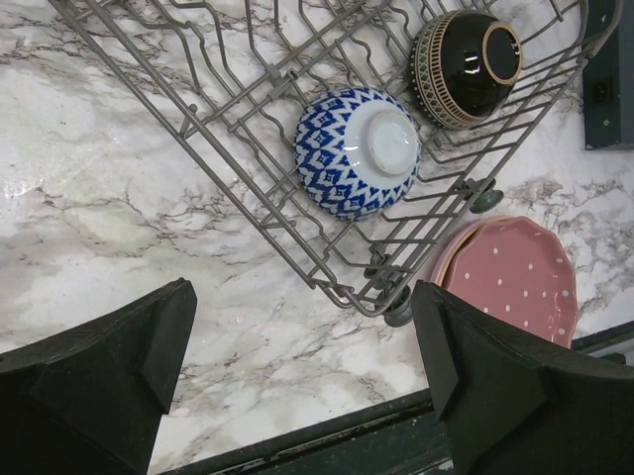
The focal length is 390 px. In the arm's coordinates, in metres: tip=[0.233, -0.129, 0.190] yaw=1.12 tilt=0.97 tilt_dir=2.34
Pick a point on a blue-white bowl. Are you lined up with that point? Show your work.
Blue-white bowl: at (358, 148)
Spot straight below the gripper: (213, 268)
Error right in the picture ≈ 0.092 m
Error up in the picture ≈ 0.089 m
Picture right, in the arm's axes = (cos(yaw), sin(yaw)) = (cos(1.12), sin(1.12)) = (0.436, 0.900)
Picture up, in the arm's axes = (-sin(yaw), cos(yaw)) = (-0.900, 0.436)
Move = error right * picture right + error up * picture up = 0.092 * (0.436, 0.900) + 0.089 * (-0.900, 0.436) = (-0.040, 0.122) m
Target = tip + move = (0.233, -0.129) + (-0.040, 0.122) = (0.193, -0.007) m
Distance to move = sqrt((-0.040)^2 + 0.122^2) = 0.128 m
Lined up (within 0.02 m)? 0.128 >= 0.02, so no
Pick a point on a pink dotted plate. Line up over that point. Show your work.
Pink dotted plate: at (513, 272)
Spot straight below the gripper: (213, 268)
Error right in the picture ≈ 0.311 m
Error up in the picture ≈ -0.012 m
Picture right, in the arm's axes = (cos(yaw), sin(yaw)) = (cos(1.12), sin(1.12)) = (0.436, 0.900)
Picture up, in the arm's axes = (-sin(yaw), cos(yaw)) = (-0.900, 0.436)
Move = error right * picture right + error up * picture up = 0.311 * (0.436, 0.900) + (-0.012) * (-0.900, 0.436) = (0.146, 0.275) m
Target = tip + move = (0.233, -0.129) + (0.146, 0.275) = (0.379, 0.146) m
Distance to move = sqrt(0.146^2 + 0.275^2) = 0.311 m
Lined up already (within 0.02 m)? 0.311 >= 0.02, so no
